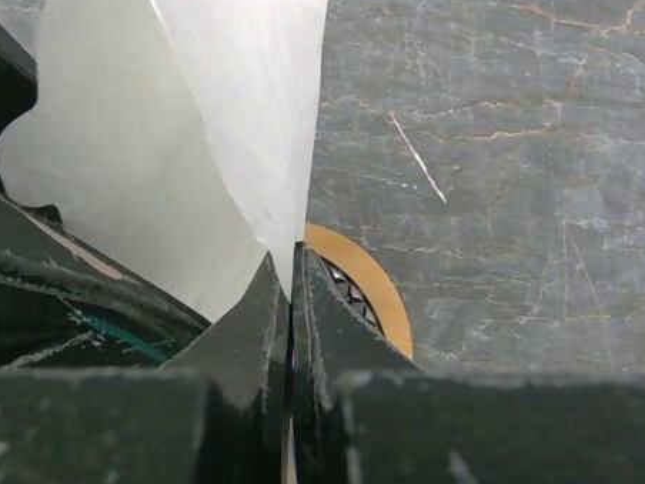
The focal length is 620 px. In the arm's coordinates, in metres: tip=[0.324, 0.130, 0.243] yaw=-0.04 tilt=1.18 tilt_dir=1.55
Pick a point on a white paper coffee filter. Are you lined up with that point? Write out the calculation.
White paper coffee filter: at (184, 147)
Going straight down, the gripper lands at: (293, 261)
Error right in the picture ≈ -0.021 m
Error up in the picture ≈ 0.017 m
Picture right, in the arm's axes = (cos(yaw), sin(yaw)) = (cos(-0.04), sin(-0.04)) = (0.999, -0.040)
Picture up, in the arm's axes = (-sin(yaw), cos(yaw)) = (0.040, 0.999)
Move = error right × picture right + error up × picture up = -0.021 × (0.999, -0.040) + 0.017 × (0.040, 0.999) = (-0.020, 0.018) m
New position = tip + move = (0.324, 0.130) + (-0.020, 0.018) = (0.304, 0.148) m
Distance to move = √((-0.020)² + 0.018²) = 0.027 m
Lined up (within 0.02 m)? 0.027 ≥ 0.02, so no
